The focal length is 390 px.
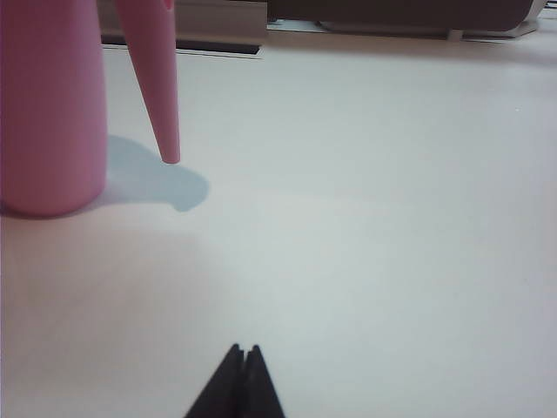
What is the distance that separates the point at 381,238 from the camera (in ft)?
0.986

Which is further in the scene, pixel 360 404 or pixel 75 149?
pixel 75 149

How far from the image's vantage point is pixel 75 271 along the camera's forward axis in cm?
27.2

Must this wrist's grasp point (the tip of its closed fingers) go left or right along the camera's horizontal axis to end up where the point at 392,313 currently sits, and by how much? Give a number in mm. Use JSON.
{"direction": "right", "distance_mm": 76}

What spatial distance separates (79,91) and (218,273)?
0.155 meters

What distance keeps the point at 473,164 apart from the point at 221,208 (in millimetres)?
246

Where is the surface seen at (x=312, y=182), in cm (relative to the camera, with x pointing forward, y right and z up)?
(35.8, 2.7, 2.3)

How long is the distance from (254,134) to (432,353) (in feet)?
0.931

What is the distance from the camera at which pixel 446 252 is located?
0.289 metres

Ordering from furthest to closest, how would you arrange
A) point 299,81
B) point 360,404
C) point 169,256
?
point 299,81 > point 169,256 > point 360,404

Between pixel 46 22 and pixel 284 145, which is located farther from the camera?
pixel 284 145

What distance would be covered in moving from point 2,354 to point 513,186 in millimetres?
401

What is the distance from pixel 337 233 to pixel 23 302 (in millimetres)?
216

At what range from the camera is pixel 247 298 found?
0.837 ft

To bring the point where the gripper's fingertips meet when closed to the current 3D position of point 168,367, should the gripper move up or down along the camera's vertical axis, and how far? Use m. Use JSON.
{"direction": "down", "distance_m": 0.050}

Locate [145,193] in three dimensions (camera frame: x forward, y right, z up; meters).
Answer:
(0.341, -0.119, 0.012)

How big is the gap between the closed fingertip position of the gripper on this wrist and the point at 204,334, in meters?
0.148

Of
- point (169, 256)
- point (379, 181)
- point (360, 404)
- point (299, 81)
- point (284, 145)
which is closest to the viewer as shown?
point (360, 404)

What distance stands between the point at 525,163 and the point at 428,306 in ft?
0.730

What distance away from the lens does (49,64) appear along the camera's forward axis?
0.795ft

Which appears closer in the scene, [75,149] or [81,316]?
[81,316]

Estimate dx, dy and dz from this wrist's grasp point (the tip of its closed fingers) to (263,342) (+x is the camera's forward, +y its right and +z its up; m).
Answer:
(0.134, -0.003, -0.041)

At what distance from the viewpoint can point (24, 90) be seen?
0.242 m

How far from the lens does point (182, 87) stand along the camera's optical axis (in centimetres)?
52.6

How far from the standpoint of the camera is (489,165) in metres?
0.384

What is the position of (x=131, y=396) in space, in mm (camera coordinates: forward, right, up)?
(205, -78, -97)

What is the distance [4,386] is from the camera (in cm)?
20.8
